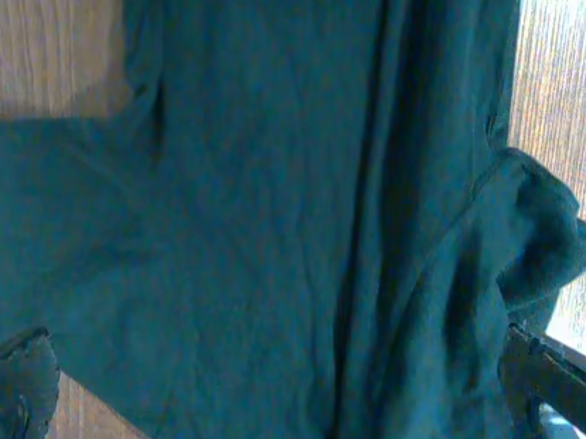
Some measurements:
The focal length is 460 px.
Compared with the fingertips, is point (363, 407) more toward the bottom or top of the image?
Point (363, 407) is nearer the bottom of the image than the fingertips.
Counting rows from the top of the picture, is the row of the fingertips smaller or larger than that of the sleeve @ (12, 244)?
The row number is larger for the fingertips.
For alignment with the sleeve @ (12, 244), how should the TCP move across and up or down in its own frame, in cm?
Move the gripper 15 centimetres to the left and 7 centimetres down.
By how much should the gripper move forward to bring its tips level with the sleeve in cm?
Approx. 14 centimetres.
